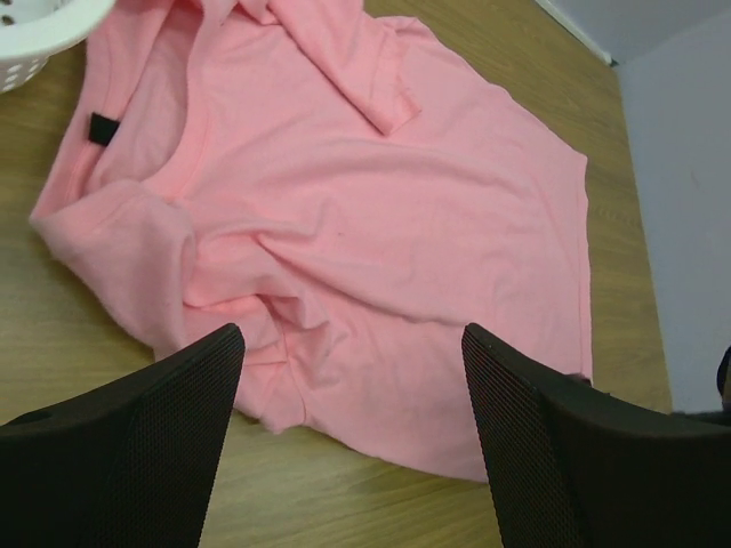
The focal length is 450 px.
(1) Check the distance from my fingertips to the basket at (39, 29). Tell me briefly.
Solution: About 16.7 cm straight-line.
